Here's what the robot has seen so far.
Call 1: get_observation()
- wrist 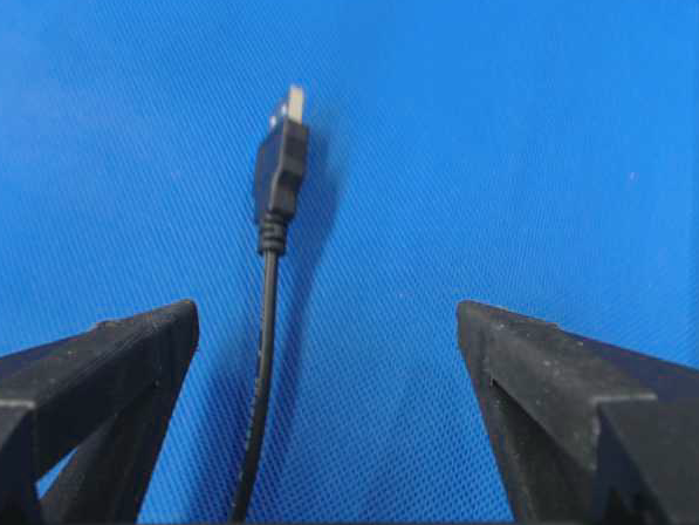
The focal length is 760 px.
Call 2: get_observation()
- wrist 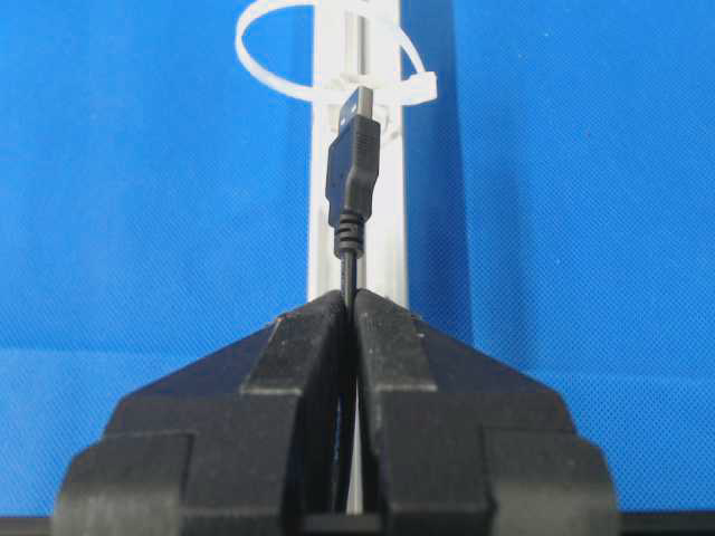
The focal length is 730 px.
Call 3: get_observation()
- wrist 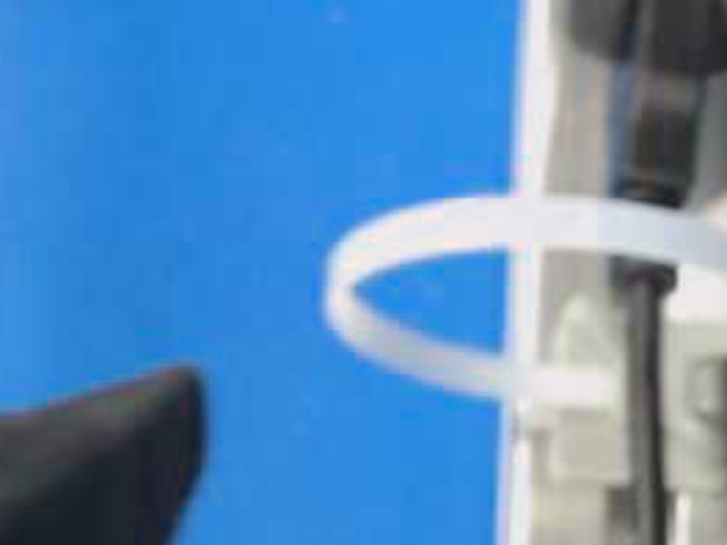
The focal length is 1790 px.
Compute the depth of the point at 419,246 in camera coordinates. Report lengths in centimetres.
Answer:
15.2 centimetres
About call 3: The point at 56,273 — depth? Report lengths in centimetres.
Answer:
24.3 centimetres
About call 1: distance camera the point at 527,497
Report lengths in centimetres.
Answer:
12.3 centimetres
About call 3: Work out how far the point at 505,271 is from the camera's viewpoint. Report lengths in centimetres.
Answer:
23.9 centimetres
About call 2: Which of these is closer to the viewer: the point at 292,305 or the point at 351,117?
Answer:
The point at 351,117
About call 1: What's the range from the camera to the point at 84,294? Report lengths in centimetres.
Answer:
18.0 centimetres
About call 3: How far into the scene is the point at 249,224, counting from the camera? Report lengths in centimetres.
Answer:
24.4 centimetres
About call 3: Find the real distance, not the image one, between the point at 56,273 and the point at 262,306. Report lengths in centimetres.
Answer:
2.8 centimetres
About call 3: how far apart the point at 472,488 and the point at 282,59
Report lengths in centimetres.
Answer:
6.9 centimetres
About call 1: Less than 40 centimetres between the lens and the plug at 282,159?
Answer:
Yes
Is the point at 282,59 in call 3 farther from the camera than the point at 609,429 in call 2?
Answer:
Yes
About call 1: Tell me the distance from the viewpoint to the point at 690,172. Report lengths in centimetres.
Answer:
20.1 centimetres
